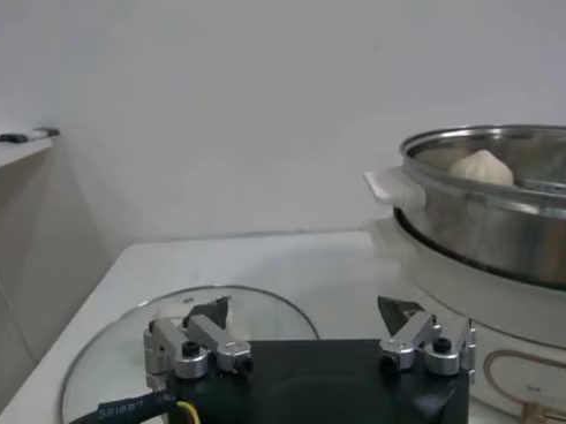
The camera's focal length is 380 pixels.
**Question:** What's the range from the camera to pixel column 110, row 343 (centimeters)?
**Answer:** 46.1 cm

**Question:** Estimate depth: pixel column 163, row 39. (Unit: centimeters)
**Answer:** 59.9 cm

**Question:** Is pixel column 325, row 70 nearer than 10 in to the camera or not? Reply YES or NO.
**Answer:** NO

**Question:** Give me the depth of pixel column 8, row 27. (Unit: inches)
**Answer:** 23.0 in

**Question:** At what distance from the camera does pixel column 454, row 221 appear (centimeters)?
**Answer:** 31.7 cm

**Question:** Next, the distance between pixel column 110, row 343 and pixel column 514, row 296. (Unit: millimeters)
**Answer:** 439 mm

